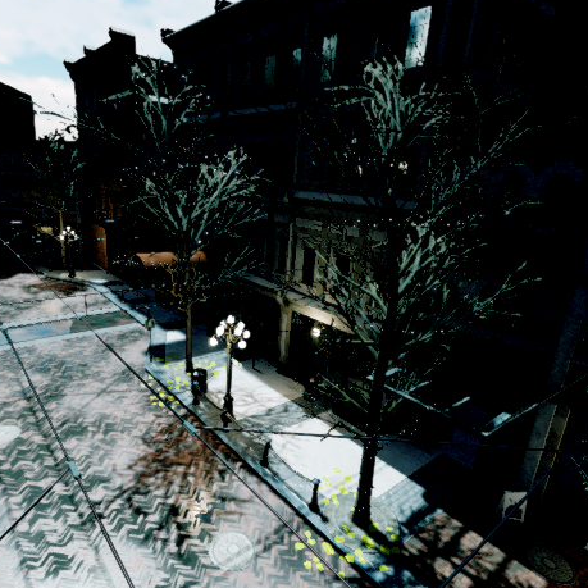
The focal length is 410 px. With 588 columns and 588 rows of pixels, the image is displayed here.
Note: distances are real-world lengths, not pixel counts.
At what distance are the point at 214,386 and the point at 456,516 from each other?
916 centimetres

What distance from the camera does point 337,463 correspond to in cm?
1198

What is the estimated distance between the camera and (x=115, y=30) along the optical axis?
23.4m

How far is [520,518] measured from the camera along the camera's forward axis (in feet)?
34.4

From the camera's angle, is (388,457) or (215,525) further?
(388,457)

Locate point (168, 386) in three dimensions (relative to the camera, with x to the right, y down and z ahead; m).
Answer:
(-4.87, 3.58, 15.35)

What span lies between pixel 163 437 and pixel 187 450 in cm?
105

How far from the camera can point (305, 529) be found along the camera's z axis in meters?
9.68

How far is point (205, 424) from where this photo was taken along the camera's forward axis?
13.2m

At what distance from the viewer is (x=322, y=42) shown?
45.0ft

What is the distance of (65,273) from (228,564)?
2809 cm

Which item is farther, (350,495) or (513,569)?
(350,495)

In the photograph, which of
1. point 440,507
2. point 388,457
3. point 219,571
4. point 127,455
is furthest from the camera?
point 388,457

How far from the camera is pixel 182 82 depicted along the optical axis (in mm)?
20952

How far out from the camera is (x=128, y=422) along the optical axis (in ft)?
43.1

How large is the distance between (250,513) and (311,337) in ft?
23.3

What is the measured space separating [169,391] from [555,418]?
12030mm

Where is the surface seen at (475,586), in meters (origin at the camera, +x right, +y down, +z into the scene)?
(3.79, 6.14, 8.62)

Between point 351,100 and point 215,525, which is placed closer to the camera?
point 351,100

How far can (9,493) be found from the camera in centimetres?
972

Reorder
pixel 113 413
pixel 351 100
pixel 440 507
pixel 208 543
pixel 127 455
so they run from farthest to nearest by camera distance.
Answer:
pixel 113 413 > pixel 127 455 > pixel 440 507 > pixel 208 543 > pixel 351 100

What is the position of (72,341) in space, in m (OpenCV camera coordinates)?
(-10.65, 2.30, 18.89)

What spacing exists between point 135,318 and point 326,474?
15063 millimetres
